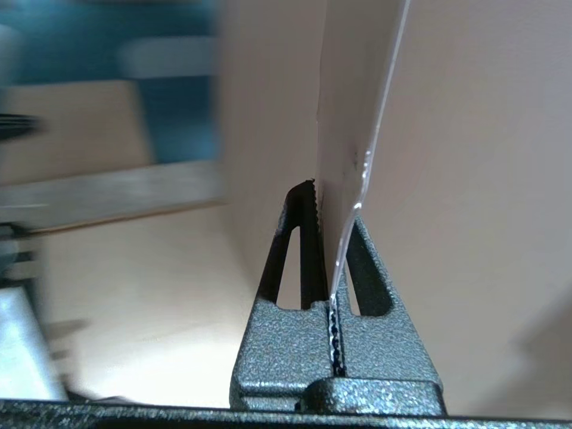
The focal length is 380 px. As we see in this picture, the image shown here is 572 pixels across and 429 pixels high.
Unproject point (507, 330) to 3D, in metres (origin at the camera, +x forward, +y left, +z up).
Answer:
(0.354, -0.204, -0.107)

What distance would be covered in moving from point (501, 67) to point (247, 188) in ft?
2.490

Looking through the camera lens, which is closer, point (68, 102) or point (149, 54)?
point (68, 102)

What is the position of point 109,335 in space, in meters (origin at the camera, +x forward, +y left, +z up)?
(1.006, 0.472, -0.321)

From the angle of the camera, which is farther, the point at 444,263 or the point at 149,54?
the point at 149,54

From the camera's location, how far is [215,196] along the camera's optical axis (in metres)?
1.396

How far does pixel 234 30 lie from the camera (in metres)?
0.868

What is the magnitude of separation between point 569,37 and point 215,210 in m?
1.201

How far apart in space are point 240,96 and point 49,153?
0.939 m

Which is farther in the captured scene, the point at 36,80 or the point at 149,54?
the point at 149,54

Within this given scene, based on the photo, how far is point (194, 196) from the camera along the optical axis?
4.545ft

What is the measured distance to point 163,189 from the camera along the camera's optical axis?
4.503ft

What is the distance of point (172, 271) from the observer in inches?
46.00

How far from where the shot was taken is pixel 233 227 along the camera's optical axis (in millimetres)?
1239

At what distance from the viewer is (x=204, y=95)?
6.079ft

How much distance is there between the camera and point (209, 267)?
119.8 centimetres

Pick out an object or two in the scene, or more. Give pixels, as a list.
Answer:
- card [344, 118]

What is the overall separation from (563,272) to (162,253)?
3.602 feet
